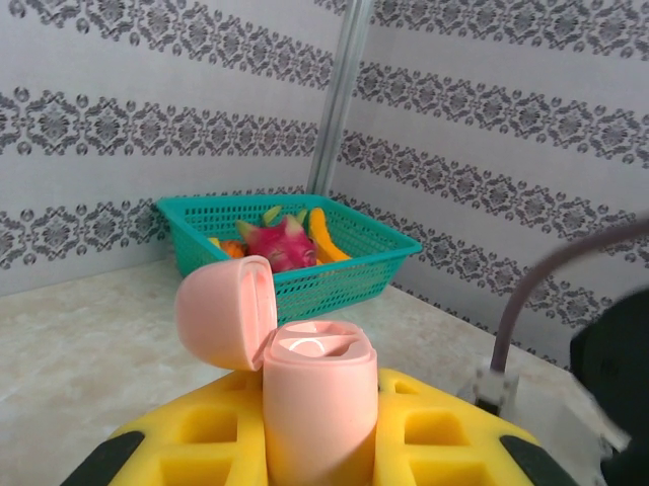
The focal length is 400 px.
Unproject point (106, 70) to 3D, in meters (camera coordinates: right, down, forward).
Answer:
(-0.247, -0.206, 0.462)

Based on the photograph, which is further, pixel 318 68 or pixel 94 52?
pixel 318 68

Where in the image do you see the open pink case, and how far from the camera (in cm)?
[318, 406], 6.2 cm

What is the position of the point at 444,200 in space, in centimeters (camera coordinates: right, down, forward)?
(23.5, -8.4, 73.7)

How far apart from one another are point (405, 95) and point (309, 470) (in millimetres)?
772

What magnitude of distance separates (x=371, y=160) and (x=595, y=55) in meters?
0.39

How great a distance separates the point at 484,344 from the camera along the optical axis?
61.1cm

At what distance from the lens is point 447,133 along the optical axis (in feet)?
2.33

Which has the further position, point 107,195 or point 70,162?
point 107,195

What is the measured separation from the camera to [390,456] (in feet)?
0.20

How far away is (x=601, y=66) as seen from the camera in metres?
0.57

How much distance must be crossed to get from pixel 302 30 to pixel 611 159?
0.53 metres

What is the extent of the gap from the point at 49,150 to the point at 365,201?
56.1cm

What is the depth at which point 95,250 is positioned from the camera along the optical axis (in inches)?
21.16

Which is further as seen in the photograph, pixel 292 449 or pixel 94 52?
pixel 94 52

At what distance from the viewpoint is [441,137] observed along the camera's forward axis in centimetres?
71.9

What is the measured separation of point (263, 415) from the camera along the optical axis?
7.1cm

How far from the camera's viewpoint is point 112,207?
532mm
